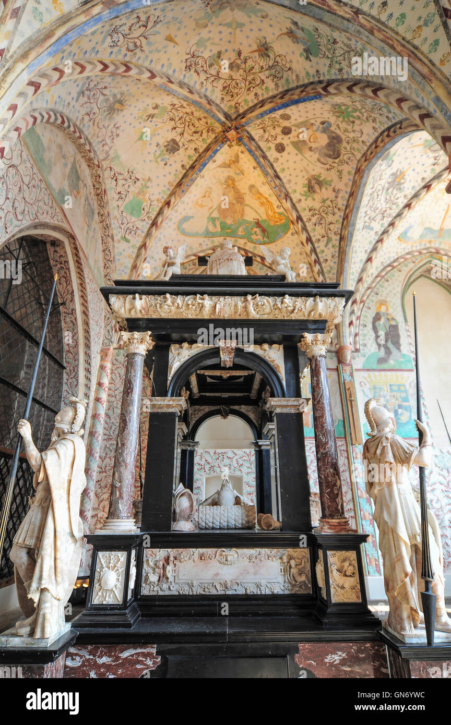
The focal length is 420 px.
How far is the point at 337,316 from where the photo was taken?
5.75 meters

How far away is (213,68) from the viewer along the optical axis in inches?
309

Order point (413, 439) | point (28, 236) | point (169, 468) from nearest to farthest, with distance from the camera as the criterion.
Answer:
point (169, 468)
point (28, 236)
point (413, 439)

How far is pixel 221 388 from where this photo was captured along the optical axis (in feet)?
27.1

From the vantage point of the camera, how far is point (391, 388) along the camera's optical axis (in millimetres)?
10312

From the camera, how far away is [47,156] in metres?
7.33

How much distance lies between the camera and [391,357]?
10609 millimetres

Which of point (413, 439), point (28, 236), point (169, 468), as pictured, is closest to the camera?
point (169, 468)

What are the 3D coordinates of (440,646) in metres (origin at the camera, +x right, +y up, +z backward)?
(1.73, -2.29, -3.36)

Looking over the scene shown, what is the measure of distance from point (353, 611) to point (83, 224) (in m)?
8.45

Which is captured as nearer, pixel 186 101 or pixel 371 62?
pixel 371 62

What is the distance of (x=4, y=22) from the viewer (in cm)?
441

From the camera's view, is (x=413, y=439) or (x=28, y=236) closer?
(x=28, y=236)

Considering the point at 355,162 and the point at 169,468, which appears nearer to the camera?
the point at 169,468

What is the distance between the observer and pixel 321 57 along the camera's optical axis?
6777 millimetres

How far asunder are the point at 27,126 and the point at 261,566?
6.84 metres

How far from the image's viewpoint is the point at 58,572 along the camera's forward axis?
3.31 metres

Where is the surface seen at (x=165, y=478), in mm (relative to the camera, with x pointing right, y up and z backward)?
(-773, -1496, -5406)

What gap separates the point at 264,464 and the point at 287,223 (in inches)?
233

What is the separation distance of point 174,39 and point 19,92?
3.53 metres

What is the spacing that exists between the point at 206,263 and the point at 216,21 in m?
4.03

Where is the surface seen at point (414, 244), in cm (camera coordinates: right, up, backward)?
(496, 309, -1096)

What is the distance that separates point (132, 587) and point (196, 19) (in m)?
8.58
